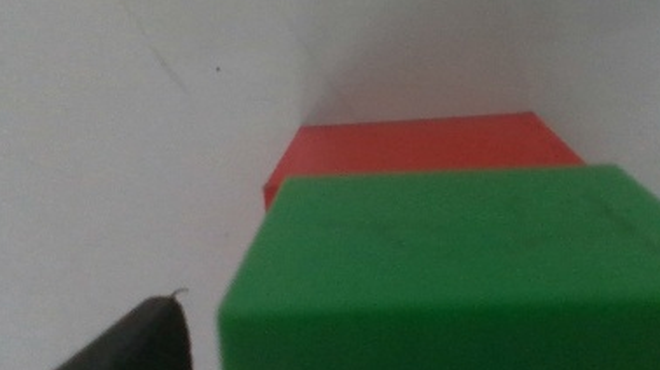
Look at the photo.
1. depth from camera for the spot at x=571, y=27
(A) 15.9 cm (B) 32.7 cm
A
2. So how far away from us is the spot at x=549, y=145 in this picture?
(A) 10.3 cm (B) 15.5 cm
B
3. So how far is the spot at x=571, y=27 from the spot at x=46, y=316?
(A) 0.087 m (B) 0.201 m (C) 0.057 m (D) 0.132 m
D
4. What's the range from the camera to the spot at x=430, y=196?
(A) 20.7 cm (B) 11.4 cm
B
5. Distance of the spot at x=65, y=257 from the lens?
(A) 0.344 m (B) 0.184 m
B
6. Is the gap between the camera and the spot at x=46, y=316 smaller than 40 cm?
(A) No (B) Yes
B
